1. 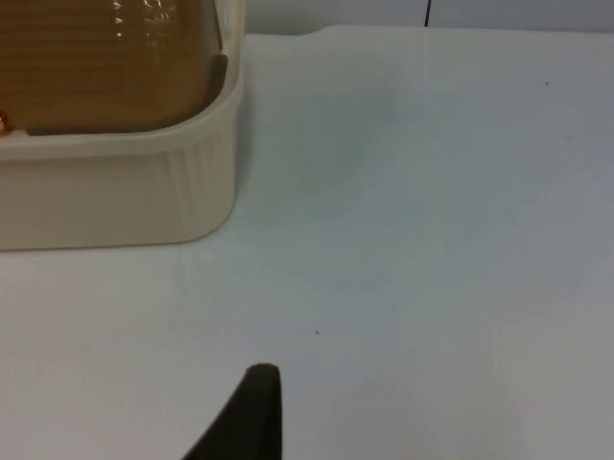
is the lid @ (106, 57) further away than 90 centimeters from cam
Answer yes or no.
No
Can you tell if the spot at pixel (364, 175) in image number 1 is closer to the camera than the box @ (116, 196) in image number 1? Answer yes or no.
No
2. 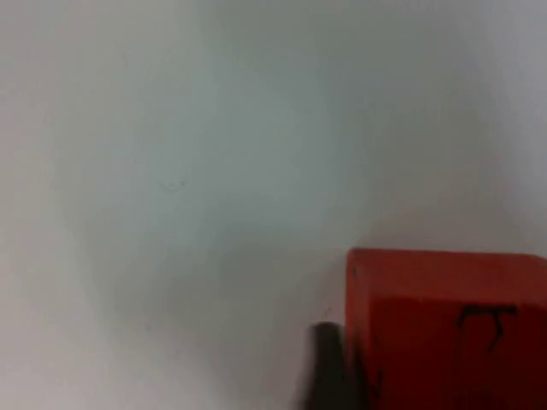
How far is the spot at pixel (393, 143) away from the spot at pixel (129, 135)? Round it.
About 7 centimeters
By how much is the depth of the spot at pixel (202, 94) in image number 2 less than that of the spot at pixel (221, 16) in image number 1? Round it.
30 centimeters
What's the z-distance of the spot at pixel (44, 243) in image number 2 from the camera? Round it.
About 15 centimeters
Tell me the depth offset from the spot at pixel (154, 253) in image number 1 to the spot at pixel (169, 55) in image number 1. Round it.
About -10 centimeters
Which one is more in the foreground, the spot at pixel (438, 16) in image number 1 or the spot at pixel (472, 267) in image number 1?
The spot at pixel (472, 267) in image number 1
